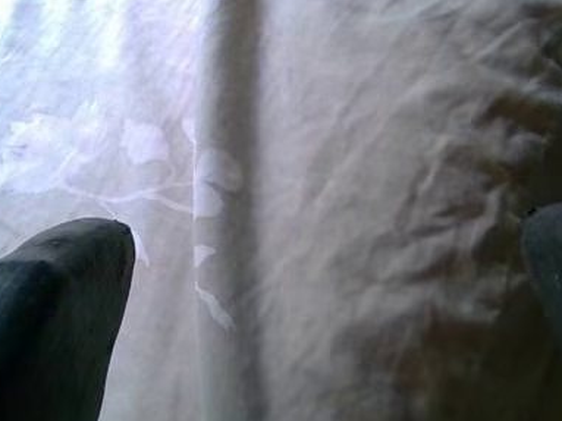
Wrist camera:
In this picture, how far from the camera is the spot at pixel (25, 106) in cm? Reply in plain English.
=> The camera is 29.6cm from the spot at pixel (25, 106).
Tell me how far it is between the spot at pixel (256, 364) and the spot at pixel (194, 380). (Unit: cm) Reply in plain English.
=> Roughly 2.0cm in a straight line.
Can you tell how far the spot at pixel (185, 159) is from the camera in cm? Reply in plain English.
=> Approximately 24.4cm.
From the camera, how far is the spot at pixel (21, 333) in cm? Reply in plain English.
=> Looks like 6.5cm.
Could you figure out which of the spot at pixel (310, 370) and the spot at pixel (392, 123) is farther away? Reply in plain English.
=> I'd go with the spot at pixel (392, 123).
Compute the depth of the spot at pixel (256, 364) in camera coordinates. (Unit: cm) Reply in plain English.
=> Depth: 19.1cm.
